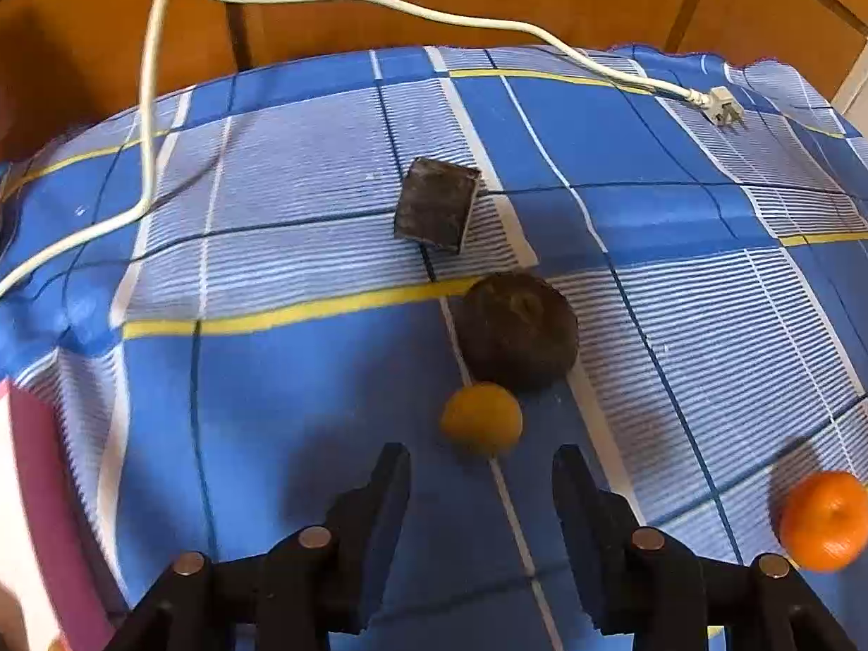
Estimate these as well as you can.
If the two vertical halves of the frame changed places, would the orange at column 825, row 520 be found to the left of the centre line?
Yes

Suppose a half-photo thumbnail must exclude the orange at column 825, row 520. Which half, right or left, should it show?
Left

